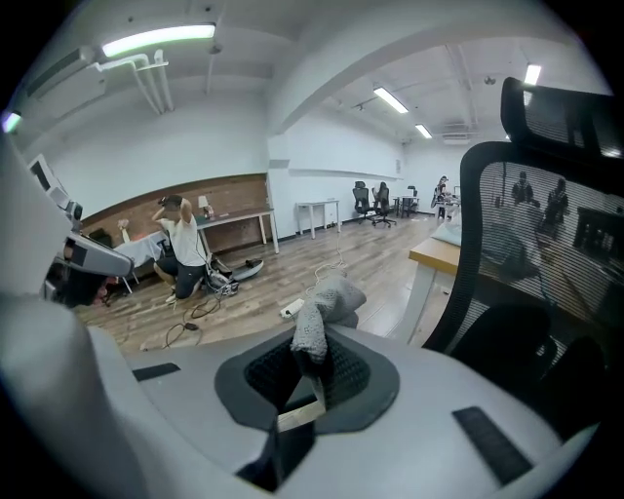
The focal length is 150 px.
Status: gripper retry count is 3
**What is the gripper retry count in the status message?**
The gripper retry count is 3.

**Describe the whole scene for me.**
This is a wide fisheye view of an office or workshop room with white walls, a wood-look floor, desks and black office chairs. A person in a white top is crouching on the left near some cables, and other people can be seen on the right. In the foreground is the grey body of a gripper with a grey fabric-like item at its opening.

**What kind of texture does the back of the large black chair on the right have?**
A see-through mesh

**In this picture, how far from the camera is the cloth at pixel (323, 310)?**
0.10 m

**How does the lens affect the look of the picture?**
It gives a curved fisheye view with dark corners.

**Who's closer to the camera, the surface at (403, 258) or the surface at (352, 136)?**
The surface at (403, 258)

